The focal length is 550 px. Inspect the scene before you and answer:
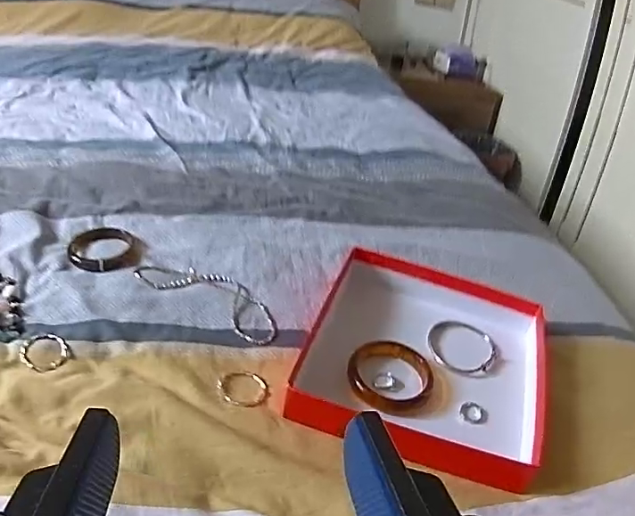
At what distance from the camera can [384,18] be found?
2.05 meters

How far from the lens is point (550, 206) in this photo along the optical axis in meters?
1.67

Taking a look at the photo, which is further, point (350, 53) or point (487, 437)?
point (350, 53)

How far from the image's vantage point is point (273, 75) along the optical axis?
4.023ft

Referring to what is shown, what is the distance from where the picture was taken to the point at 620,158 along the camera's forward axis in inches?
52.55

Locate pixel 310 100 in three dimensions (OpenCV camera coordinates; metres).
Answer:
(-0.008, -0.322, 1.096)

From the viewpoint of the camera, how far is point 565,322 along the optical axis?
570 mm

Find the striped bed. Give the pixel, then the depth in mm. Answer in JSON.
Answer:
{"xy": [131, 121], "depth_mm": 858}

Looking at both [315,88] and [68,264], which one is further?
[315,88]

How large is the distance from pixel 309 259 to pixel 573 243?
124.4 centimetres

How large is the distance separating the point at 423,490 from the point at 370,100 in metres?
1.13

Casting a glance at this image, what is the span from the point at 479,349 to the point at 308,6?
56.70 inches

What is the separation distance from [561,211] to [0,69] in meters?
1.60

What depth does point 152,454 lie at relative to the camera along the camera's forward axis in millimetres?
354

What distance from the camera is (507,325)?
53.8 centimetres

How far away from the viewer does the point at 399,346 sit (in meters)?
0.48

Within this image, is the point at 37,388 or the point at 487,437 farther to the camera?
the point at 487,437

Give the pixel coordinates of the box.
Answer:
(408, 451)

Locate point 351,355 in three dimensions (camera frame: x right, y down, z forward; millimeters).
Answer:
(30, 83, 469)
